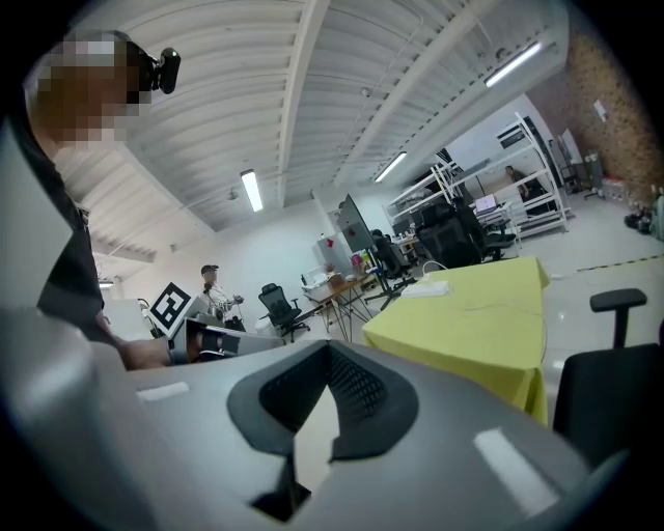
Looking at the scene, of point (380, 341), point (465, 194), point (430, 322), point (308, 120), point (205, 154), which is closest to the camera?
point (430, 322)

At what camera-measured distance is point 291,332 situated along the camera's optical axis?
107.16 inches

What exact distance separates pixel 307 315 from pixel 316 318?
360mm

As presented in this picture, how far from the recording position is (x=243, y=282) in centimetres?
310.3

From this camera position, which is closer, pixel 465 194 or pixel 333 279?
pixel 333 279

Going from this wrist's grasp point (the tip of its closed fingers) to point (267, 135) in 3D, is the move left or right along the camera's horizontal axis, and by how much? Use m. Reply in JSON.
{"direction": "left", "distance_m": 0.828}

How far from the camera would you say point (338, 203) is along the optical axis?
3911 mm

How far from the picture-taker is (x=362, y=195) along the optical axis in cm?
427.9

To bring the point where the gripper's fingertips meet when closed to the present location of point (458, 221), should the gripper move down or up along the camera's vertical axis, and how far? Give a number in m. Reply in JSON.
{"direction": "up", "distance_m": 0.438}

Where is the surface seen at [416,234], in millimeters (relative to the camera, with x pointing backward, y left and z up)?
(-1292, -774, 259)

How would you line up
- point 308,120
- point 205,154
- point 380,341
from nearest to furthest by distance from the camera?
point 380,341 → point 205,154 → point 308,120

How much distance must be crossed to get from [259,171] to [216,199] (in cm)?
97.0

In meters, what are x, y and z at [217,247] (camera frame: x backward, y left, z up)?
(-3.015, 2.513, 0.362)

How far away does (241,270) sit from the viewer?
3.117 metres

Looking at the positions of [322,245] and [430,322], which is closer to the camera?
[430,322]

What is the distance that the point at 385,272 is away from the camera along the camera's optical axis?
251.2 centimetres

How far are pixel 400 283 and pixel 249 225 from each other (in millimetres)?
3389

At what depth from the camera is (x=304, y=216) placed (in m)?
3.675

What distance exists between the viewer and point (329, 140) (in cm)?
224.4

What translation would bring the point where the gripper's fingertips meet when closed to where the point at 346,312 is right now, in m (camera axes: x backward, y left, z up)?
(-2.487, -0.270, -0.789)

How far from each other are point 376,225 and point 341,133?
8.591ft

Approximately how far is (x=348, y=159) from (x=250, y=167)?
1.979 m

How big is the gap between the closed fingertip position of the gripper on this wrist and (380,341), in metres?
0.534

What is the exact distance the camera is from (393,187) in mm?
4721

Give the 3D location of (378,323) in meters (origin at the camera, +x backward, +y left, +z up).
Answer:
(-0.623, -0.201, -0.253)

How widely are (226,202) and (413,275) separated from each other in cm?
403.7

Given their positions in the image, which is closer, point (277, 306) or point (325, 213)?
point (277, 306)
